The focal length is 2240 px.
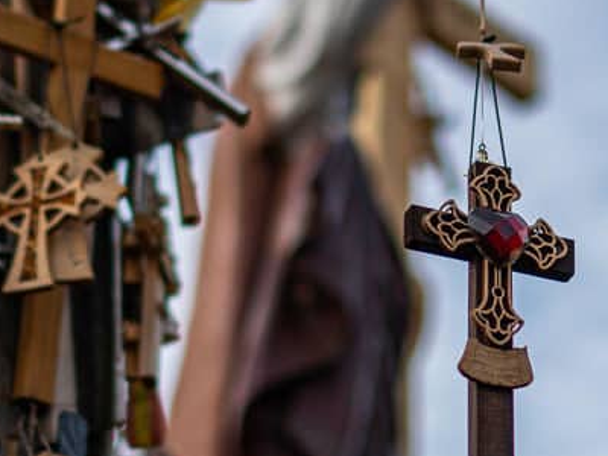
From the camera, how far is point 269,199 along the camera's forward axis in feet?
27.8

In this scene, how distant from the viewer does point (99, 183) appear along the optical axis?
428cm

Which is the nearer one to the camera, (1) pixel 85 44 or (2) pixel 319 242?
(1) pixel 85 44

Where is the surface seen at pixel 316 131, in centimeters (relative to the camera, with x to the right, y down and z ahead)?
(5, -37, 853)

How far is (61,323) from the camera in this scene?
175 inches

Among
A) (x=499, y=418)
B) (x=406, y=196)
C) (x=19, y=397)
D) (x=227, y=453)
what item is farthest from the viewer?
(x=406, y=196)

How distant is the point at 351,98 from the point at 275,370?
135 cm

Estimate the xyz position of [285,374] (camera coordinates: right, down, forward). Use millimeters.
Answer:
(-67, 516, 7889)

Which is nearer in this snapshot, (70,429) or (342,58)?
(70,429)

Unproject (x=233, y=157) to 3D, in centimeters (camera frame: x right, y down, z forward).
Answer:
(-27, -27, 853)

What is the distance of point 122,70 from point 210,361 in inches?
136

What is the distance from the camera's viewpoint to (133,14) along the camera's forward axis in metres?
4.87

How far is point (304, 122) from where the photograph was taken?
8.53 m

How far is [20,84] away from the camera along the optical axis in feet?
15.2

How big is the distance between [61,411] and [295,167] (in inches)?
162

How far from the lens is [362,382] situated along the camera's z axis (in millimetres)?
7869

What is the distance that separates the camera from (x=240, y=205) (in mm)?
8381

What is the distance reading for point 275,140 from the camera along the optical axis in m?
8.53

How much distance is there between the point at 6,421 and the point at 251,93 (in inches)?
173

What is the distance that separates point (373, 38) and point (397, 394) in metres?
1.62

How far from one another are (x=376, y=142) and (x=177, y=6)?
4226 millimetres

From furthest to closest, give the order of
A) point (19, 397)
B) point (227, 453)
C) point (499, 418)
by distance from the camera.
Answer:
point (227, 453), point (19, 397), point (499, 418)
